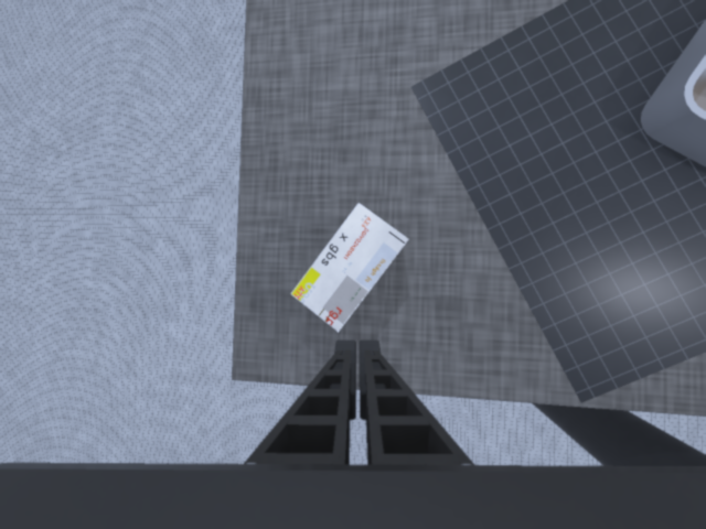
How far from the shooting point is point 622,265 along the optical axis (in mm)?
244

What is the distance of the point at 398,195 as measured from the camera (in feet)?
0.886

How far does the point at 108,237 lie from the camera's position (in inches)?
53.04

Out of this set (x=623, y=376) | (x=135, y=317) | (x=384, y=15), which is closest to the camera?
(x=623, y=376)

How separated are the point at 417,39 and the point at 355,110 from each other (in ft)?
0.327

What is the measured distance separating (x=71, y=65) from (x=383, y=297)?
2.267 metres

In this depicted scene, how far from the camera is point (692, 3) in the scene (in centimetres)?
24.5

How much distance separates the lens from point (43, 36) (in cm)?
143.1

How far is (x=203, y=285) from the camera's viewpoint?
1280mm

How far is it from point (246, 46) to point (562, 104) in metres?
0.349

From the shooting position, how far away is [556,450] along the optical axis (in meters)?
1.082

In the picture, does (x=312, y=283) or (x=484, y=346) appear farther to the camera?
(x=484, y=346)

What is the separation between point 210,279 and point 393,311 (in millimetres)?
1266

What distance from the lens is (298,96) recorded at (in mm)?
286

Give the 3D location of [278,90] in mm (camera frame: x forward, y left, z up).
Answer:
(288, 85, 198)

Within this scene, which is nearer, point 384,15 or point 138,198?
point 384,15

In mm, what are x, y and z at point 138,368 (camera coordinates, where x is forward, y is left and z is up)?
(1306, 1106, -537)
